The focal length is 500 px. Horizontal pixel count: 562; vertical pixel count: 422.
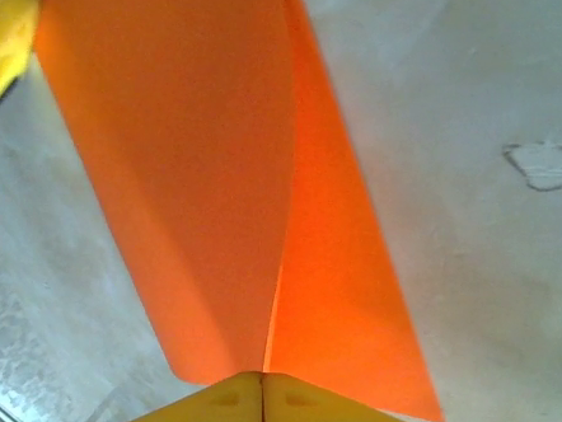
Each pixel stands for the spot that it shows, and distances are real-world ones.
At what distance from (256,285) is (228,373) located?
0.146 ft

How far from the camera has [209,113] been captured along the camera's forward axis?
0.11 m

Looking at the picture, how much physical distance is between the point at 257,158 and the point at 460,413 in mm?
66

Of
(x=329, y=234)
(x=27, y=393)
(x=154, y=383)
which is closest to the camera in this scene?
(x=329, y=234)

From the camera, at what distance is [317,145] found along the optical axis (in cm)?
9.5

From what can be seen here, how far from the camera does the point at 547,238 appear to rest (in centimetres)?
7.5

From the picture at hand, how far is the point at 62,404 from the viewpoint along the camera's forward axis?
332 mm

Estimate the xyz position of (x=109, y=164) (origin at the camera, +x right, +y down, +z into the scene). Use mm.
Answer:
(-51, -14, 147)

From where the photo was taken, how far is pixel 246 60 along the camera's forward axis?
0.10 meters

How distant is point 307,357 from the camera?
0.12 m

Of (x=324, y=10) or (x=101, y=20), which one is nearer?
(x=324, y=10)

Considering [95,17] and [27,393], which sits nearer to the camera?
[95,17]

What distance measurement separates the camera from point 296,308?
119 millimetres

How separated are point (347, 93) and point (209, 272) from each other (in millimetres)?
71

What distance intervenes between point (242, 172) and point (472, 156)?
2.01 inches

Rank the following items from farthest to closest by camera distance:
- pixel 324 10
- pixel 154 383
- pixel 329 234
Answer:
pixel 154 383, pixel 329 234, pixel 324 10

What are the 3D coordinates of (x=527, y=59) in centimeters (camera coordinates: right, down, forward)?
(3.2, -2.0, 6.6)

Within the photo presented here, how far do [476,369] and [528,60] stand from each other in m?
0.06

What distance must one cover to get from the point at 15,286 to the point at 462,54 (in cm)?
28.2

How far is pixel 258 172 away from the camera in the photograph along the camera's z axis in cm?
10.8

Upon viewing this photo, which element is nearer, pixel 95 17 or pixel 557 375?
pixel 557 375

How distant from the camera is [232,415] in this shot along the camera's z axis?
73 millimetres

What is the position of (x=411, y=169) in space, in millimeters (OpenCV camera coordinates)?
(22, -7, 84)
